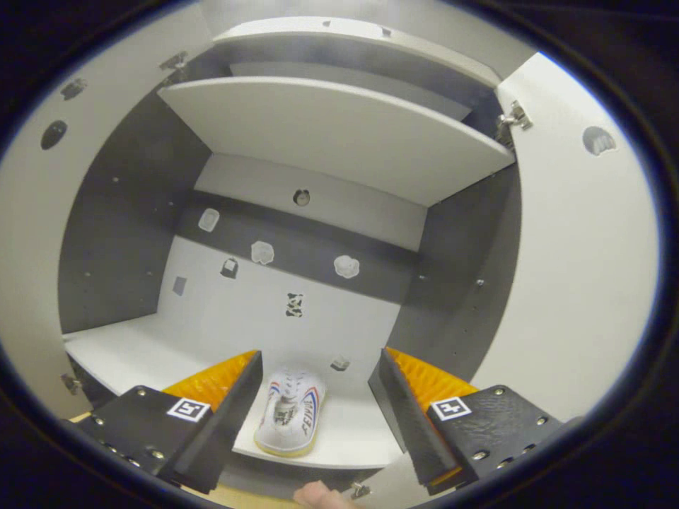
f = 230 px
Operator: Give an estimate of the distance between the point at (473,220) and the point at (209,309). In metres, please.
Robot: Around 0.486 metres.
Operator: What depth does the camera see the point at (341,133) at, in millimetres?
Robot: Around 276 millimetres.
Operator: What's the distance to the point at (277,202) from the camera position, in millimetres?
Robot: Around 416 millimetres.
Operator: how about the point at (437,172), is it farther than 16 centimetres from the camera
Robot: Yes.
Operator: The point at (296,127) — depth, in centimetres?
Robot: Around 28.2 centimetres.
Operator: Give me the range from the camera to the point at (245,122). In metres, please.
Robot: Around 0.280 metres.
